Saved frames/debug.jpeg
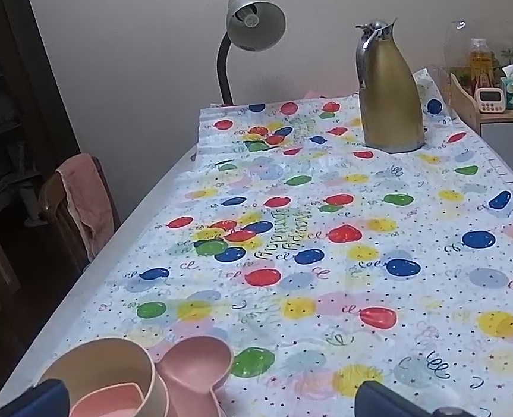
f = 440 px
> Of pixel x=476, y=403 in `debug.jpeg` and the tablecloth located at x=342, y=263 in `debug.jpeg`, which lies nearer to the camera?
pixel x=476, y=403 in `debug.jpeg`
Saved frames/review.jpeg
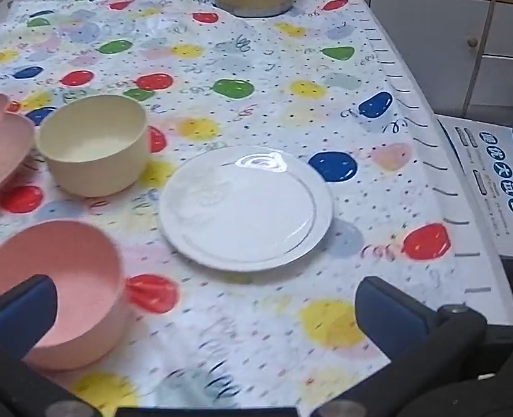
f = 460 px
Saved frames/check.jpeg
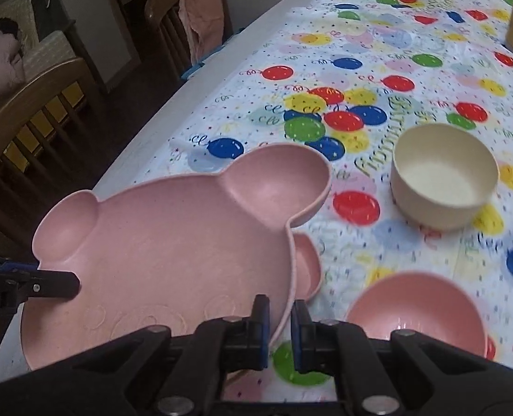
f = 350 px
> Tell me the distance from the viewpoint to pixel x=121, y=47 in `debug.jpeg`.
136.2cm
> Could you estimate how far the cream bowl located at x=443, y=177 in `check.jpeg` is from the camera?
34.8cm
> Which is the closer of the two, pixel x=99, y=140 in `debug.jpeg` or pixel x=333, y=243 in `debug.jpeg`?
pixel x=333, y=243 in `debug.jpeg`
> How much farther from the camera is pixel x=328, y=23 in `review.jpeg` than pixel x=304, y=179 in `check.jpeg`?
50.8cm
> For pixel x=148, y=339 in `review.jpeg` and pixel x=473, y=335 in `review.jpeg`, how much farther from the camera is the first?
24.7cm
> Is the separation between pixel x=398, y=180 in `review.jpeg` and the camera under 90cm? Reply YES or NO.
YES
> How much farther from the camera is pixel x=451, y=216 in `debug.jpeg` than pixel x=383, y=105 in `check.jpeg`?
21.2cm
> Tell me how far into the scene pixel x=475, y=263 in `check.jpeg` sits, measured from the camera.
28.7cm
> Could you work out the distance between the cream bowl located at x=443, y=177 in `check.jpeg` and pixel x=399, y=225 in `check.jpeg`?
8.6cm
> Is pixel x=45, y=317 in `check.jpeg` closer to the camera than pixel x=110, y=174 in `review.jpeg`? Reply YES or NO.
YES
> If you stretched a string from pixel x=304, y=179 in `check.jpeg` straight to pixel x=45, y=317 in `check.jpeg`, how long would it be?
17.9cm
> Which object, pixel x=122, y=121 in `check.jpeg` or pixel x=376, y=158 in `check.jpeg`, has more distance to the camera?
pixel x=122, y=121 in `check.jpeg`
